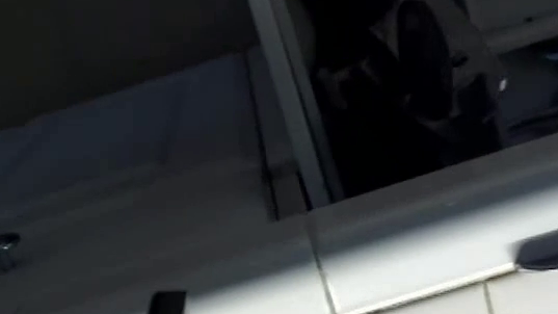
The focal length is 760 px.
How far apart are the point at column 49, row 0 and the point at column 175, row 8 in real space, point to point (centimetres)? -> 19.9 centimetres
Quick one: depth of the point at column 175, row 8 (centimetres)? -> 123.5 centimetres
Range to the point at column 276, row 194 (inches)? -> 19.6 inches
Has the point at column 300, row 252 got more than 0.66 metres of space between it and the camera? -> no
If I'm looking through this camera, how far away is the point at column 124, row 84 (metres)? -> 1.258 metres
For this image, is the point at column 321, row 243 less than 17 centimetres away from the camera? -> no
